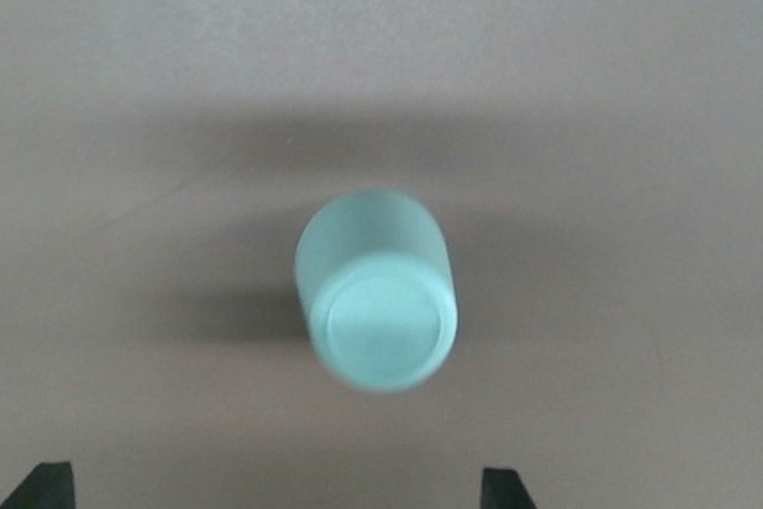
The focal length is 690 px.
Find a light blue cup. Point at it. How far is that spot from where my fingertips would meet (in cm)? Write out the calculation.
Where the fingertips would meet: pixel (284, 484), depth: about 16.4 cm
Light blue cup: pixel (370, 265), depth: about 25.6 cm
Ahead = object depth - fingertip depth = 25.6 - 16.4 = 9.2 cm
Right of the fingertips: about 2.6 cm
Down from the fingertips: about -4.8 cm
Straight-line distance = sqrt(ahead^2 + right^2 + down^2) = sqrt(9.2^2 + 2.6^2 + (-4.8)^2) = 10.7 cm
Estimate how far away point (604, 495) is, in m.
0.375
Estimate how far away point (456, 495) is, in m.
0.374
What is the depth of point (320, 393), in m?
0.358
